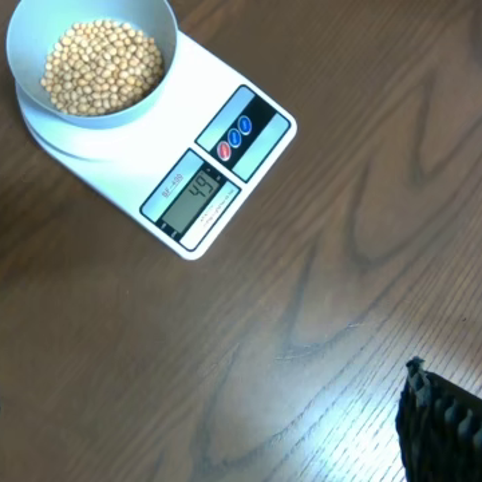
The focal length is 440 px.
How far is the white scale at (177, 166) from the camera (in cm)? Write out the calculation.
Physical size ≈ 15.2 cm
Opposite edges: (97, 189), (204, 49)
Apparent size = √((204 - 97)² + (189 - 49)²) = 176 px
Depth = focal length × physical size / apparent size = 440 × 15.2 / 176 = 38.0 cm
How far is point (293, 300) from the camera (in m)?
0.362
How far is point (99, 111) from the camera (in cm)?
32.9
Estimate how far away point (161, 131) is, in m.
0.357
